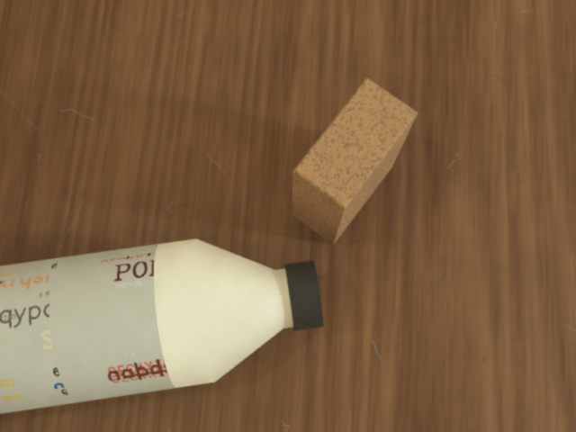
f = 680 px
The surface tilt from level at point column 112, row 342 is 19 degrees.
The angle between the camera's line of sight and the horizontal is 76 degrees.
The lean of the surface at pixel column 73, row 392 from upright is 27 degrees.
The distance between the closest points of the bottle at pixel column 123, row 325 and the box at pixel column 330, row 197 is 1.7 centimetres.
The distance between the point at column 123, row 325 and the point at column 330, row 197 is 9.6 centimetres.
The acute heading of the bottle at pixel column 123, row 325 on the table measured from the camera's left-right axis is 8 degrees.
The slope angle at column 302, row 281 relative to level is 17 degrees.
